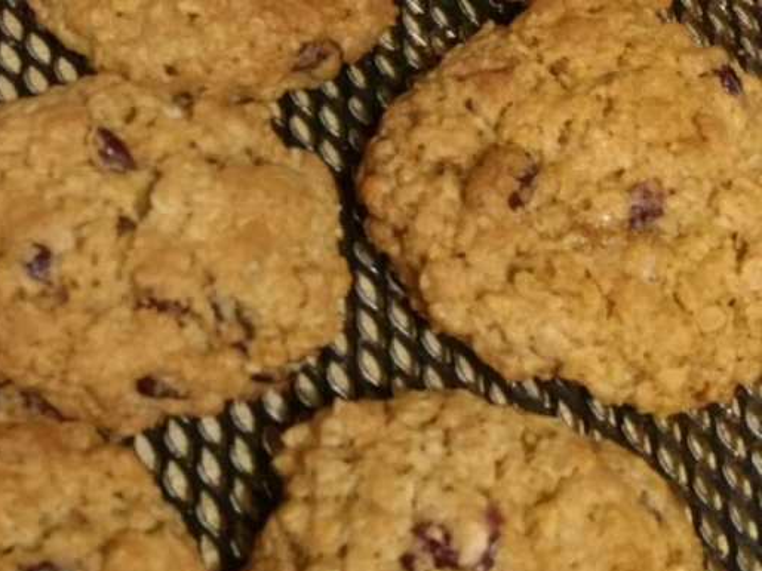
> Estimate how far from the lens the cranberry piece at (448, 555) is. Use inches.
Looks like 11.7 in.
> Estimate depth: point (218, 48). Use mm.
328 mm or so.
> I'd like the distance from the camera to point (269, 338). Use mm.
Maybe 312 mm.
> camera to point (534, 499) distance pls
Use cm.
30.5 cm, roughly.
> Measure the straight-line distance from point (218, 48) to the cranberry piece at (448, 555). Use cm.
Around 9.5 cm, point to point.
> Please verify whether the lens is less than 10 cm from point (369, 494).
No
